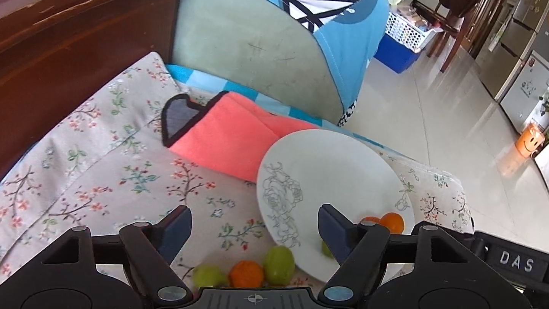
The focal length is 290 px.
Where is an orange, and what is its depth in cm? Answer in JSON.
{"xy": [246, 273], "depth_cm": 21.2}
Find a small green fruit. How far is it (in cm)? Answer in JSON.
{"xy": [280, 266], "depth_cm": 22.0}
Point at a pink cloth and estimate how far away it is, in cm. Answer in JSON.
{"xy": [231, 139], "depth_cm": 32.1}
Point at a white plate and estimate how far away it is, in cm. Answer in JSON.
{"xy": [312, 168], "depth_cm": 33.5}
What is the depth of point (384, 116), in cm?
118.4
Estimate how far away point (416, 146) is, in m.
1.09
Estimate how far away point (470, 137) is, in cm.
135.8
